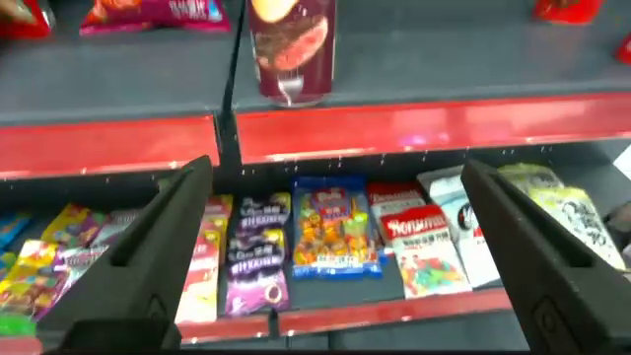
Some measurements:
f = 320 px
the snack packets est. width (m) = 0.15
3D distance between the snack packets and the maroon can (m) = 0.44
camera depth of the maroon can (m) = 0.23
